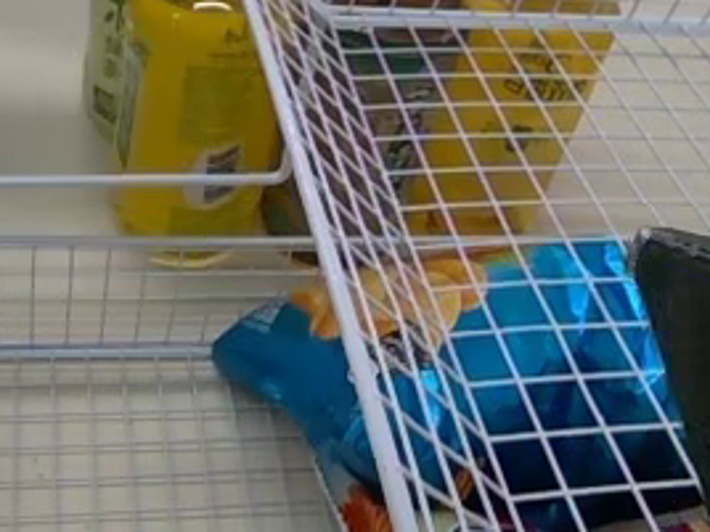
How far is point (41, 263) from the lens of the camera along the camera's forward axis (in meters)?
0.39

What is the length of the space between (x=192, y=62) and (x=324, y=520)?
152 millimetres

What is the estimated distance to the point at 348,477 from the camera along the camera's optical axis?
0.974 feet

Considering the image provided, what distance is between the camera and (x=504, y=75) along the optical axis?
1.186 feet

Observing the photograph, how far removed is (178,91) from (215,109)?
14 mm

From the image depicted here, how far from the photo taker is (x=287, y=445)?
0.35 m

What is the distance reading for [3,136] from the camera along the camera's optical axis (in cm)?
42.8

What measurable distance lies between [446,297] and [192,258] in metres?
0.14

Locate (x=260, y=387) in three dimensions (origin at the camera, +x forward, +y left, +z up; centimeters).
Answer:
(33.4, 3.0, -3.8)

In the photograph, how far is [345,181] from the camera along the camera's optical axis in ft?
0.69

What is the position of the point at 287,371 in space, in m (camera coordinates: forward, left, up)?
(0.318, 0.021, -0.031)

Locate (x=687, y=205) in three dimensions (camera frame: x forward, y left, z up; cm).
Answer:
(47.0, -14.2, 2.8)

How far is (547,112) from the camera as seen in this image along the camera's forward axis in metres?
0.38

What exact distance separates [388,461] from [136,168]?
245 mm

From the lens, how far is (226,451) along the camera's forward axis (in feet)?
1.14

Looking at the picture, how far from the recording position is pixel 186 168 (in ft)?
1.19
